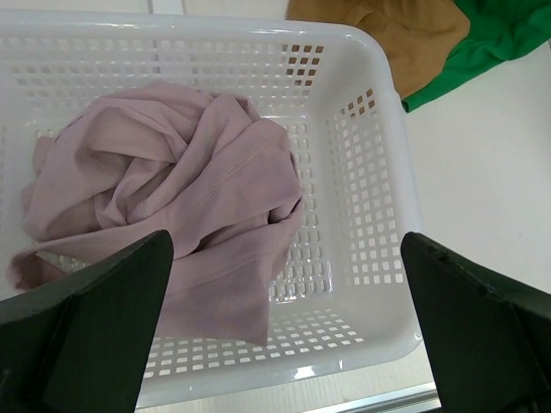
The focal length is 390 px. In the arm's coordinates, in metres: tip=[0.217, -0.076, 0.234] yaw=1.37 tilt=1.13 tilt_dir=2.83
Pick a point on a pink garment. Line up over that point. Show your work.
Pink garment: at (180, 160)
Spot straight below the gripper: (245, 263)
Gap right in the image ≈ -0.055 m
Gap up in the image ≈ 0.078 m
Image right, in the arm's axes = (cos(yaw), sin(yaw)) = (cos(1.37), sin(1.37)) = (0.199, 0.980)
Image up, in the arm's axes = (-sin(yaw), cos(yaw)) = (-0.980, 0.199)
Move = gap right × image right + gap up × image up = -0.055 × (0.199, 0.980) + 0.078 × (-0.980, 0.199) = (-0.087, -0.038) m
New position = tip + move = (0.217, -0.076) + (-0.087, -0.038) = (0.130, -0.114) m
Length of the move = √((-0.087)² + (-0.038)²) = 0.095 m
Already lined up (within 0.02 m)? 0.095 ≥ 0.02, so no
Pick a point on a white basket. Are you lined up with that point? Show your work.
White basket: at (317, 78)
Spot straight below the gripper: (245, 263)
Gap right in the image ≈ 0.060 m
Gap up in the image ≈ 0.170 m
Image right, in the arm's axes = (cos(yaw), sin(yaw)) = (cos(1.37), sin(1.37)) = (0.199, 0.980)
Image up, in the arm's axes = (-sin(yaw), cos(yaw)) = (-0.980, 0.199)
Move = gap right × image right + gap up × image up = 0.060 × (0.199, 0.980) + 0.170 × (-0.980, 0.199) = (-0.155, 0.093) m
New position = tip + move = (0.217, -0.076) + (-0.155, 0.093) = (0.062, 0.017) m
Length of the move = √((-0.155)² + 0.093²) = 0.181 m
Lined up (within 0.02 m)? 0.181 ≥ 0.02, so no
